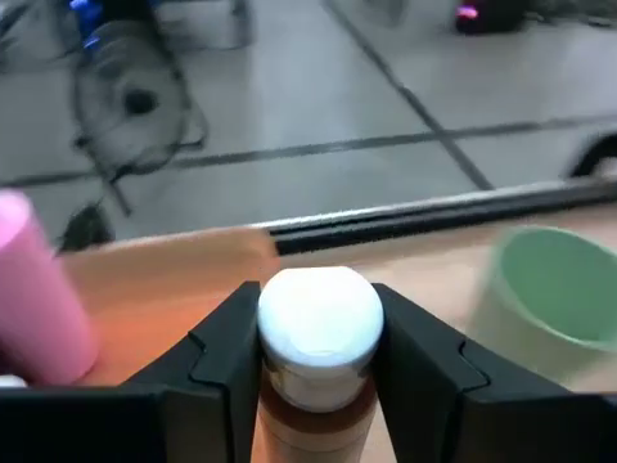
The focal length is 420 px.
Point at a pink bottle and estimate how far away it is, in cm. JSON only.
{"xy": [0, 269], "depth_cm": 20.0}
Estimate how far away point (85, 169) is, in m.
1.81
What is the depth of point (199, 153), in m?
1.93
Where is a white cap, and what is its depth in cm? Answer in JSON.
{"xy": [319, 320], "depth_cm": 8.7}
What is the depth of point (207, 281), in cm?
32.3
